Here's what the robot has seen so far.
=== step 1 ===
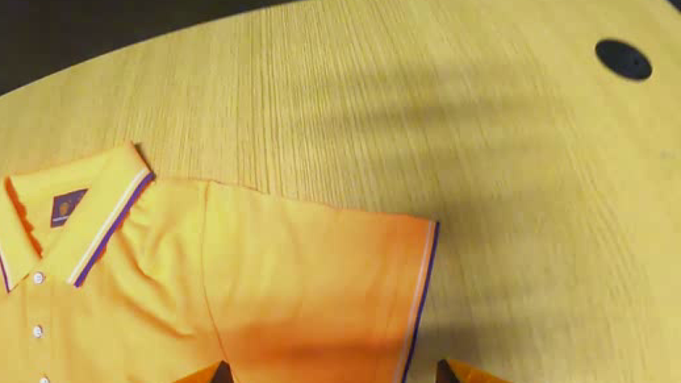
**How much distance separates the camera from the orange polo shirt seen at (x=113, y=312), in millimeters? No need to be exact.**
Approx. 233mm

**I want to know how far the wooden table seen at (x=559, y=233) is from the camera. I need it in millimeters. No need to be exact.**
Approx. 220mm

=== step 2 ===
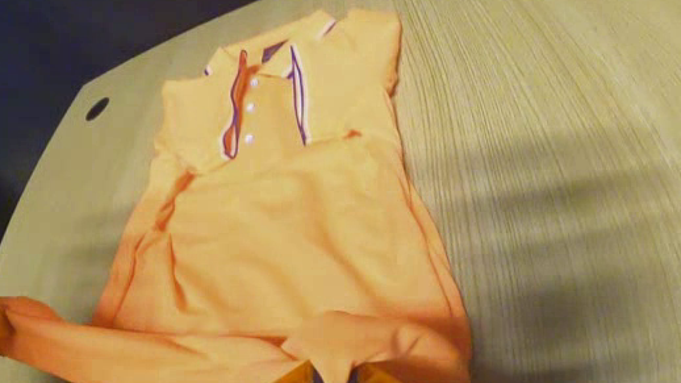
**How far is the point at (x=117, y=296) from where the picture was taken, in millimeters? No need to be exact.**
Approx. 295mm

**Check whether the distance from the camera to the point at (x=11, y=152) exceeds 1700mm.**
No

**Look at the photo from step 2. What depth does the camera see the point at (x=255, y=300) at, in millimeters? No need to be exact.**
Approx. 253mm

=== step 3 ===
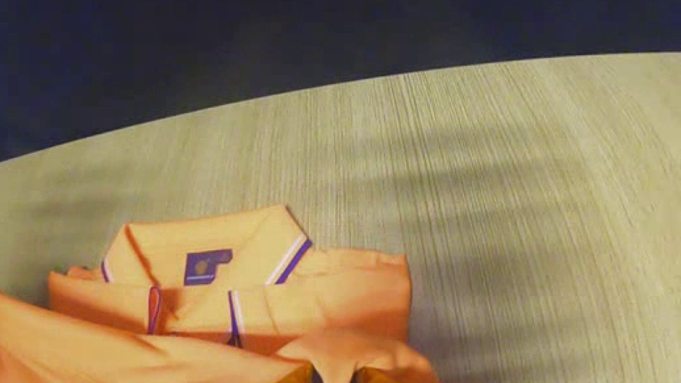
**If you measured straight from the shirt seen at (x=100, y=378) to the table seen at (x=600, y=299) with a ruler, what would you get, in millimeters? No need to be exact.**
Approx. 310mm

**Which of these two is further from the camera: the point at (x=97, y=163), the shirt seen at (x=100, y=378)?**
The point at (x=97, y=163)

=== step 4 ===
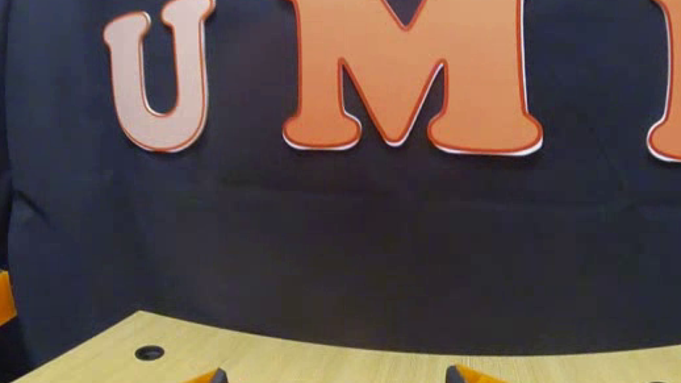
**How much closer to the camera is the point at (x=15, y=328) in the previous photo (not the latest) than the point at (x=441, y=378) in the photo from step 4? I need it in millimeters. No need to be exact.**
368mm

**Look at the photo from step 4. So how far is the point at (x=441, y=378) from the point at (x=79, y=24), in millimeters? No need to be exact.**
Approx. 932mm

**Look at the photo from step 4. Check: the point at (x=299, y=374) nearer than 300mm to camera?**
No

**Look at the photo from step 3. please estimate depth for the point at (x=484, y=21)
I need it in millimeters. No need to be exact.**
Approx. 323mm

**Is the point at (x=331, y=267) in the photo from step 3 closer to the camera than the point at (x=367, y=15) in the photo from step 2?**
Yes

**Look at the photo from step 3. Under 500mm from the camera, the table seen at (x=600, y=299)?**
Yes

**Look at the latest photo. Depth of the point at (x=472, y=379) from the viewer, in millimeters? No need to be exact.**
Approx. 132mm

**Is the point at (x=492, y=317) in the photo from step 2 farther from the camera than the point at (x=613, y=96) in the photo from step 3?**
No

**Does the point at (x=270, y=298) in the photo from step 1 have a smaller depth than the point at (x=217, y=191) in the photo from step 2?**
Yes

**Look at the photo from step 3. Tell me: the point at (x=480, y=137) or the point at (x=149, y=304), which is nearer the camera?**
The point at (x=149, y=304)

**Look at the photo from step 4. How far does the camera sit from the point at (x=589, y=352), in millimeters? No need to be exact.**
Approx. 565mm

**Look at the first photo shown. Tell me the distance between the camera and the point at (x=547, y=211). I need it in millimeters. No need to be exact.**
Approx. 229mm

